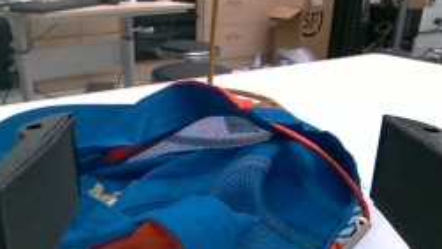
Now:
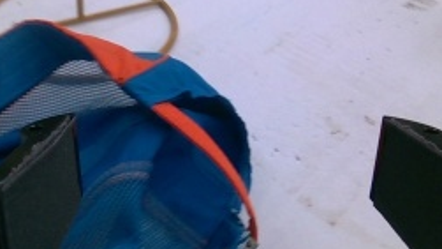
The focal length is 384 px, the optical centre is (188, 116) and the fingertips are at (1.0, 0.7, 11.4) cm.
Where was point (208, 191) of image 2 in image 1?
[320, 217]
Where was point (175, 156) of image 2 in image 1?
[288, 179]
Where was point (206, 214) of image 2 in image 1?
[319, 230]
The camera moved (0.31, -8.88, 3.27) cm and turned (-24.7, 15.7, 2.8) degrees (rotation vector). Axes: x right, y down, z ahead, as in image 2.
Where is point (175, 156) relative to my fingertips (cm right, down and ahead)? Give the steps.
Match in image 1: (288, 179)
Lens distortion: small
Without the rotation = (288, 179) rotated by (24.7, -15.7, -2.8) degrees = (179, 8)
Parallax in y = 8 - 156 = -148 px
Pixels from centre = 8 - 116 = -108 px
Depth = (focal length * move down - pixels from centre * move ahead) / parallax = (384 * (-8.88) - (-108) * 3.27) / (-148) = (-3409.92 - (-353.16)) / (-148) = -3056.76 / (-148) = 20.7 cm
Right of the camera = (x - centre x) * depth / focal length = (175 - 188) * 20.7 / 384 = -0.7 cm
Down from the camera = (y - centre y) * depth / focal length = (156 - 116) * 20.7 / 384 = 2.2 cm
Offset = (right, down, depth) - fingertips = (-0.7, 2.2, 20.7) - (1.0, 0.7, 11.4) = (-1.7, 1.5, 9.3) cm
Between the fingers? no
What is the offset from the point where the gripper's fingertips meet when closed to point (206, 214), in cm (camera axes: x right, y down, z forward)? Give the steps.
Match in image 1: (319, 230)
Lens distortion: small
Without the rotation = (319, 230) rotated by (24.7, -15.7, -2.8) degrees = (207, 55)
Parallax in y = 55 - 214 = -159 px
Pixels from centre = 55 - 116 = -61 px
Depth = (focal length * move down - pixels from centre * move ahead) / parallax = (384 * (-8.88) - (-61) * 3.27) / (-159) = (-3409.92 - (-199.47)) / (-159) = -3210.45 / (-159) = 20.2 cm
Right of the camera = (x - centre x) * depth / focal length = (206 - 188) * 20.2 / 384 = 0.9 cm
Down from the camera = (y - centre y) * depth / focal length = (214 - 116) * 20.2 / 384 = 5.2 cm
Offset = (right, down, depth) - fingertips = (0.9, 5.2, 20.2) - (1.0, 0.7, 11.4) = (-0.1, 4.5, 8.8) cm
Between the fingers? no
